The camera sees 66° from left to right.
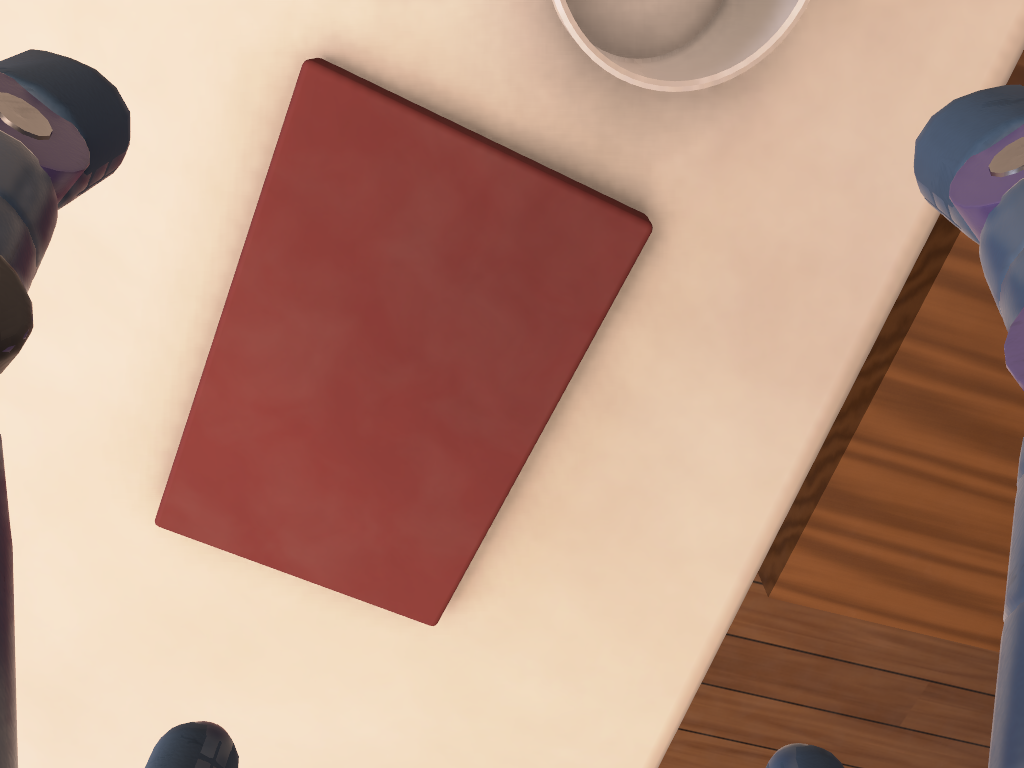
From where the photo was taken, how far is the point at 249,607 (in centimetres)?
51.3

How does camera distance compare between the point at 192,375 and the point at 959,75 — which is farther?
the point at 192,375

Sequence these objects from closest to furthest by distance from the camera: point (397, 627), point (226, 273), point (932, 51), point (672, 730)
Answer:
point (932, 51), point (226, 273), point (397, 627), point (672, 730)

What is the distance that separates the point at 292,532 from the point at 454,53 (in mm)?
277

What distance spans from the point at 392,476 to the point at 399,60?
0.712ft

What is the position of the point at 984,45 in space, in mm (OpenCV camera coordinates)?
(220, -157, 364)

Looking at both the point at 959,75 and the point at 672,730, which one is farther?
the point at 672,730

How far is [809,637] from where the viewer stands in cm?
148.8

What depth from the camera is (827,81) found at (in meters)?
0.37

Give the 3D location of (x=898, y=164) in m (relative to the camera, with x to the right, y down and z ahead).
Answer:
(0.191, -0.109, 0.388)

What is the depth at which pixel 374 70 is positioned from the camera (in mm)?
373

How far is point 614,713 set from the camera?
1.796 ft

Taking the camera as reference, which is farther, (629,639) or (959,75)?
(629,639)

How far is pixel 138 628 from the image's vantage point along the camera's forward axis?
52.2 cm

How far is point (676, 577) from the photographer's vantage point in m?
0.50

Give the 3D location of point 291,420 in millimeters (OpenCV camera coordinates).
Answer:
(-120, 20, 427)

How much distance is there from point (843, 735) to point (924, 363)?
3.756 ft

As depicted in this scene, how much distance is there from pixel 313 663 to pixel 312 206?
318 mm

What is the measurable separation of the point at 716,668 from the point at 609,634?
113.0 cm

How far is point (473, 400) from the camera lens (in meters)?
0.42

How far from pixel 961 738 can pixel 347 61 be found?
1800 millimetres

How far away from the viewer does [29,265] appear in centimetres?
9.5

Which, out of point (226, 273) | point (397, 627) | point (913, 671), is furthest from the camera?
point (913, 671)
